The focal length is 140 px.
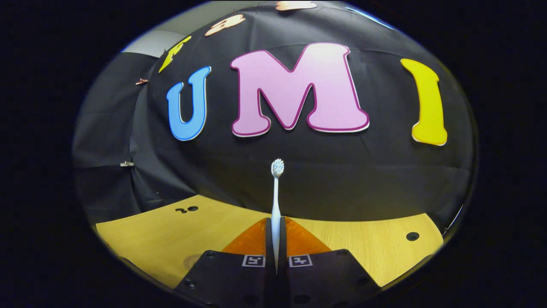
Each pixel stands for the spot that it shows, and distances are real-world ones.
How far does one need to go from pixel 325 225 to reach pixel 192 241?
1.371 ft

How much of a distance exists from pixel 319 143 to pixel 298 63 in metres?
0.235

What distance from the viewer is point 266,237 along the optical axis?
9.6 cm

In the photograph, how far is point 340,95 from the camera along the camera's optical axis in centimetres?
25.2

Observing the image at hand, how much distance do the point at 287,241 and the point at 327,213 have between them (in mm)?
338

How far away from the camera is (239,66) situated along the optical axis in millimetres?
305

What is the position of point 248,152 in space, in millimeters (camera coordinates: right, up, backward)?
(-70, 18, -389)

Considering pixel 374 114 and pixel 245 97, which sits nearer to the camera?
pixel 374 114

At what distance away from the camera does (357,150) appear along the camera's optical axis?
0.277 meters

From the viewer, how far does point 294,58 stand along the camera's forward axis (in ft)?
0.836

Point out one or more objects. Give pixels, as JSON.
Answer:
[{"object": "toothbrush", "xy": [276, 192]}]

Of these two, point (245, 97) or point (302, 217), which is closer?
point (245, 97)

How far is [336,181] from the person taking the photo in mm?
322

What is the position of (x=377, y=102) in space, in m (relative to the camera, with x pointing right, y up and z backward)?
(0.243, 0.148, -0.222)

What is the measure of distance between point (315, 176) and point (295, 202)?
0.125 meters

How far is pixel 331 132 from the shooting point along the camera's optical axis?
0.945 ft

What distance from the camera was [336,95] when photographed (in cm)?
25.5

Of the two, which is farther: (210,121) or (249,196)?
(249,196)
